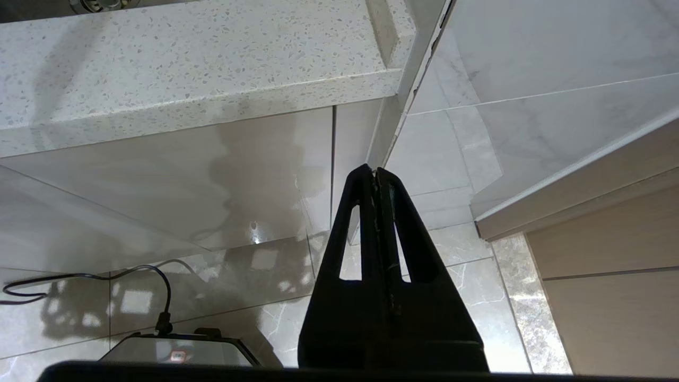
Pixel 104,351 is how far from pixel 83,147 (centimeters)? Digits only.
89.4
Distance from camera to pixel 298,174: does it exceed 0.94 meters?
No
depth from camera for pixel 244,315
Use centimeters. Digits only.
95.9
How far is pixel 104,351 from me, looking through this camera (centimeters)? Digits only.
94.9
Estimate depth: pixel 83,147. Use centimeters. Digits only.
32.6
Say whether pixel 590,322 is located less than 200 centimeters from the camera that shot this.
Yes
